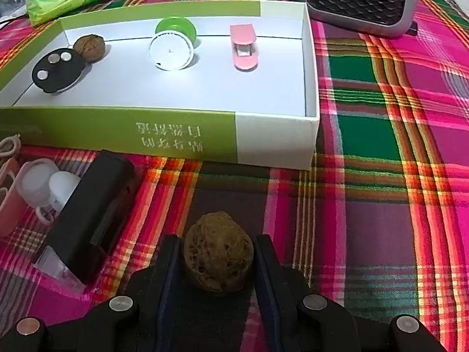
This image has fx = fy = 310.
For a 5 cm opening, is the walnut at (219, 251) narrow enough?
yes
